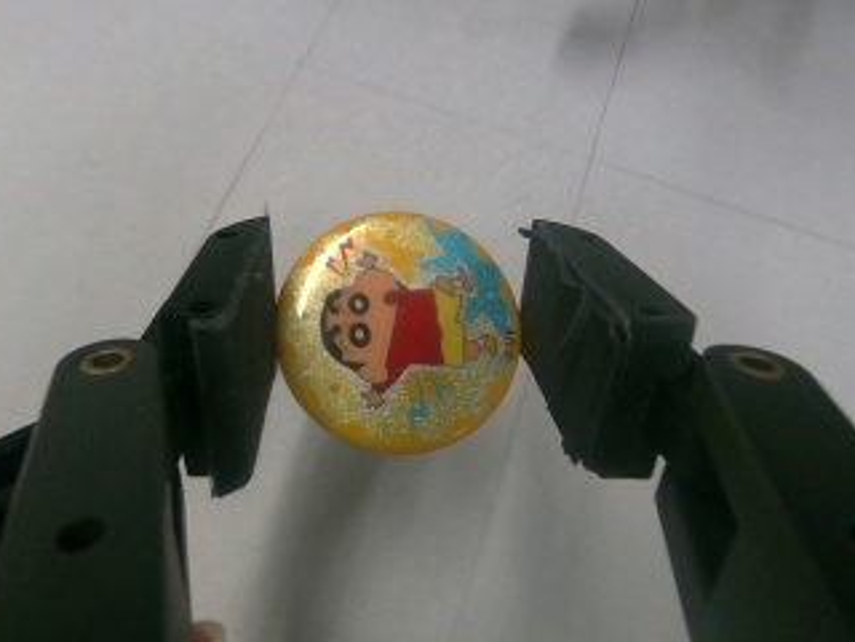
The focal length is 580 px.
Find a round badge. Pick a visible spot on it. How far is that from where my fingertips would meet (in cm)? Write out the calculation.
Where the fingertips would meet: at (386, 296), depth ~ 10.8 cm
Round badge: at (396, 308), depth ~ 9.2 cm
Forward = object depth - fingertip depth = 9.2 - 10.8 = -1.6 cm
Right of the fingertips ~ 0.1 cm
Down from the fingertips ~ 0.3 cm
Straight-line distance = sqrt(forward**2 + right**2 + down**2) = sqrt((-1.6)**2 + 0.1**2 + 0.3**2) = 1.6 cm
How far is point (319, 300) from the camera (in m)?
0.092
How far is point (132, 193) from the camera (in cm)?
16.0
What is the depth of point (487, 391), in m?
0.091
